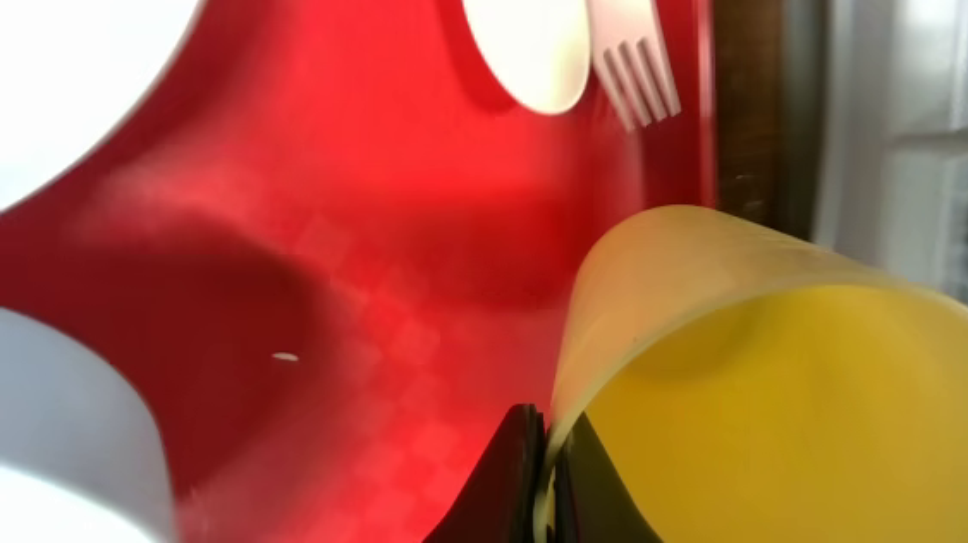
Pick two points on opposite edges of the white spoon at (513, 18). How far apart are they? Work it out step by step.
Physical size ≈ 3.1 cm
Opposite edges: (470, 24), (584, 11)
Size in pixels = √((584 - 470)² + (24 - 11)²) = 115 px
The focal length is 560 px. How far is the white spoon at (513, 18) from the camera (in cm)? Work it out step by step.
Depth = focal length · physical size / size in pixels = 560 · 3.1 / 115 = 15.1 cm
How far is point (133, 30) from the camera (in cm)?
11.0
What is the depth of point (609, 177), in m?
0.172
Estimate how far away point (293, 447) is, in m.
0.154
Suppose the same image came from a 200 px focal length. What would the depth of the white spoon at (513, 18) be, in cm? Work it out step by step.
Depth = focal length · physical size / size in pixels = 200 · 3.1 / 115 = 5.4 cm
